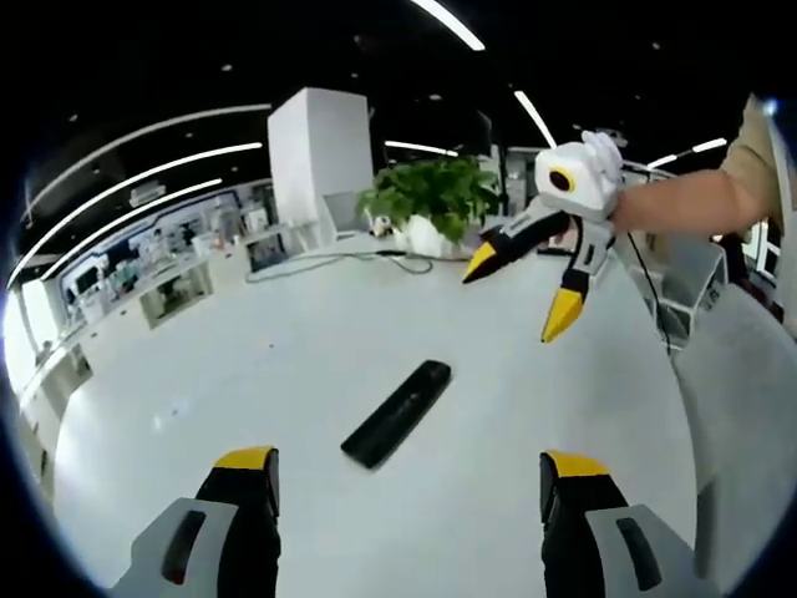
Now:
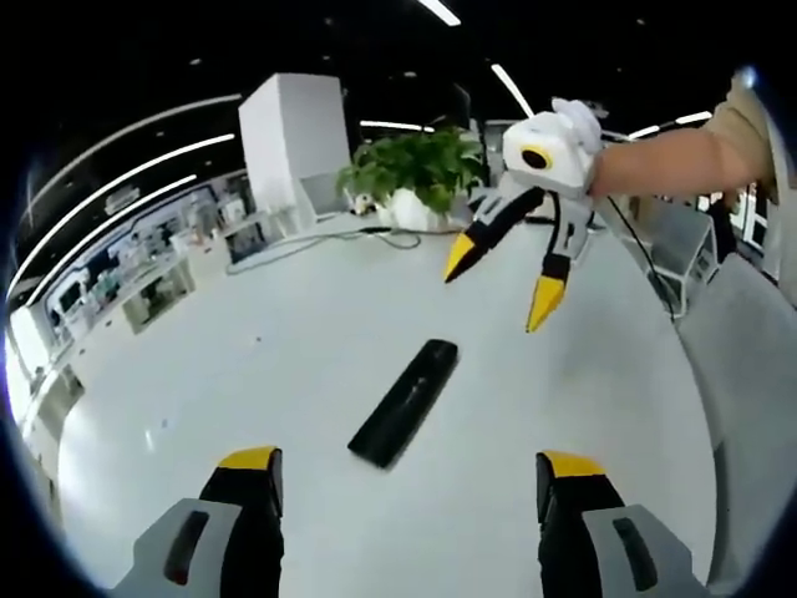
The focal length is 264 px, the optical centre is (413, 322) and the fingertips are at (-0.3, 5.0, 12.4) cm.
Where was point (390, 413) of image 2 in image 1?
[382, 421]
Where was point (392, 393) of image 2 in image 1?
[388, 403]
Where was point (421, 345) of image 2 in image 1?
[419, 364]
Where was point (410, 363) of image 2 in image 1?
[408, 378]
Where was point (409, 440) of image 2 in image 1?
[397, 445]
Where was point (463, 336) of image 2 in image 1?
[462, 356]
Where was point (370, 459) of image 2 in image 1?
[360, 459]
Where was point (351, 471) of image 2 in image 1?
[344, 471]
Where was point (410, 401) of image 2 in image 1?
[401, 413]
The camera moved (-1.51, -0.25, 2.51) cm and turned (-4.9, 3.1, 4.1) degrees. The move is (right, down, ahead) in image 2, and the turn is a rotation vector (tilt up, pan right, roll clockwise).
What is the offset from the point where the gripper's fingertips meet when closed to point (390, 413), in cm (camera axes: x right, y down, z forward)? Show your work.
Same point in image 1: (382, 421)
Lens distortion: small
Corrected for the turn = (382, 421) rotated by (4.9, -3.1, -4.1) degrees = (375, 399)
Disparity in x = 375 - 390 = -15 px
Pixels from centre = 375 - 413 = -38 px
Depth = (focal length · move right - pixels from centre · move ahead) / disparity = (264 · (-1.51) - (-38) · 2.51) / (-15) = (-398.64 - (-95.38)) / (-15) = -303.26 / (-15) = 20.2 cm
Right of the camera ≈ -1.8 cm
Down from the camera ≈ 7.3 cm
Offset = (right, down, depth) - fingertips = (-1.8, 7.3, 20.2) - (-0.3, 5.0, 12.4) = (-1.5, 2.3, 7.8) cm
Would closing now pinch that exact spot? no
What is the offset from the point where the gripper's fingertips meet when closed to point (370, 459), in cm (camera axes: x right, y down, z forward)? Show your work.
Same point in image 1: (360, 459)
Lens distortion: too large to triangulate
Depth by eye ≈ 17.7 cm
Right of the camera ≈ -3.2 cm
Down from the camera ≈ 10.2 cm
Offset = (right, down, depth) - fingertips = (-3.2, 10.2, 17.7) - (-0.3, 5.0, 12.4) = (-2.9, 5.2, 5.3) cm
Would closing now pinch that exact spot? no
